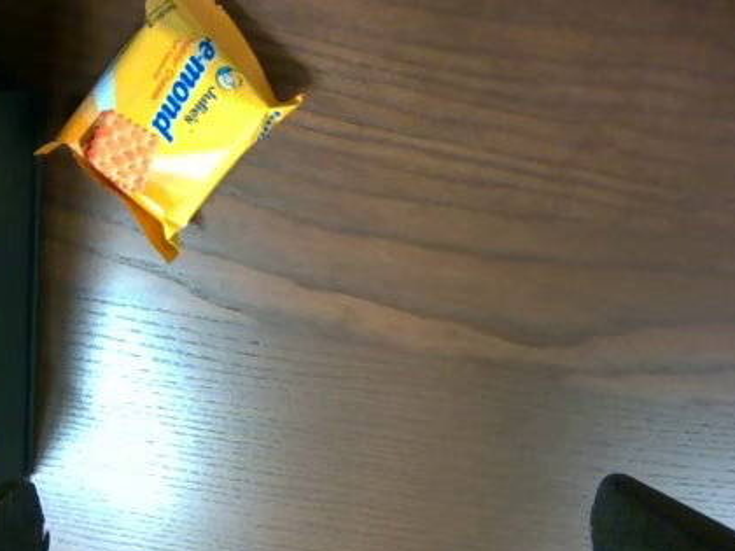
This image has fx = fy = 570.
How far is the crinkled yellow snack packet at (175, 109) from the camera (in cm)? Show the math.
Physical span ≈ 6.7 cm
Endpoints: (112, 188), (238, 33)
Span in pixels = √((238 − 112)² + (188 − 33)²) = 200 px
Depth = focal length × physical span / span in pixels = 570 × 6.7 / 200 = 19.1 cm
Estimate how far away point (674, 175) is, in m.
0.22
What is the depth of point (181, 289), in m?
0.23
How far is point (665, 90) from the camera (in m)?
0.21
